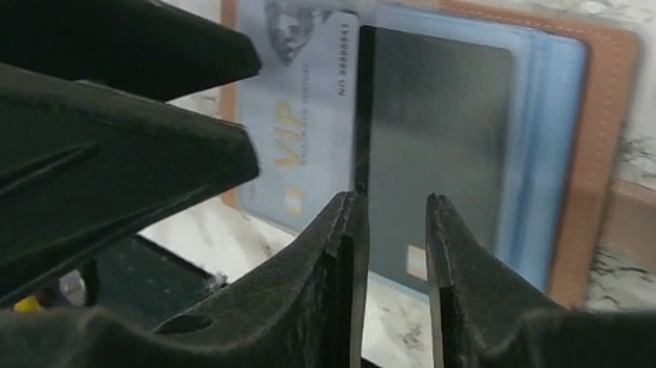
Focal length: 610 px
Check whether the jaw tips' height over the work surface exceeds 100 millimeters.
no
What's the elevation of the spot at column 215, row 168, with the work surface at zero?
78 millimeters
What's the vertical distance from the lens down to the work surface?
164 millimeters
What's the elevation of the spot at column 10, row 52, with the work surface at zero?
85 millimeters
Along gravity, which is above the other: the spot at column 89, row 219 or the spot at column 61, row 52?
the spot at column 89, row 219
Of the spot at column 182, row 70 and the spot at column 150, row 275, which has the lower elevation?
the spot at column 150, row 275
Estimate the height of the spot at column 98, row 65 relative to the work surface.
67 millimeters
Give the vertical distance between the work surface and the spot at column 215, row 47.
42 millimeters
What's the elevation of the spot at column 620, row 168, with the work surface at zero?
0 millimeters
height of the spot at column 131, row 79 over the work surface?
60 millimeters
